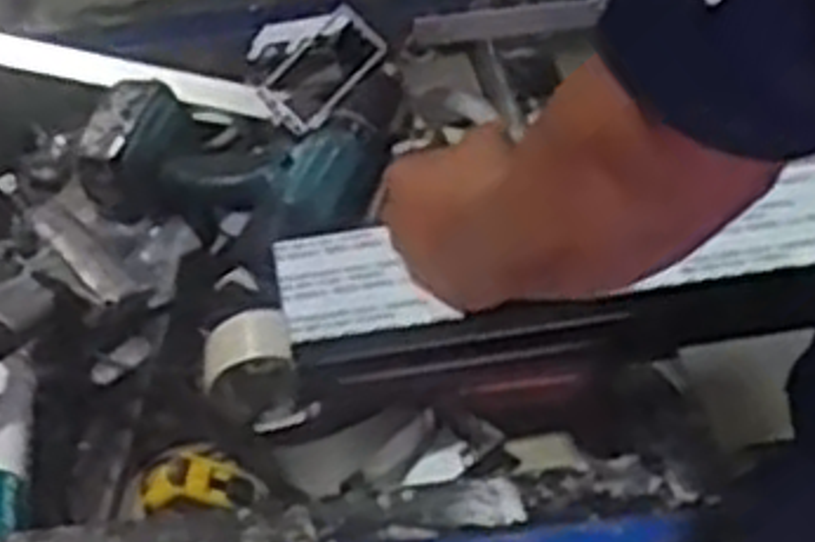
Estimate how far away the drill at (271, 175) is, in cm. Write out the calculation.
Edges: (78, 140), (377, 189)
Physical span ≈ 25.0 cm
Apparent span = sqrt((377 - 78)^2 + (189 - 140)^2) = 303 px
Focal length ≈ 1450 px
Distance = focal length * physical span / apparent span = 1450 * 25.0 / 303 = 119.6 cm
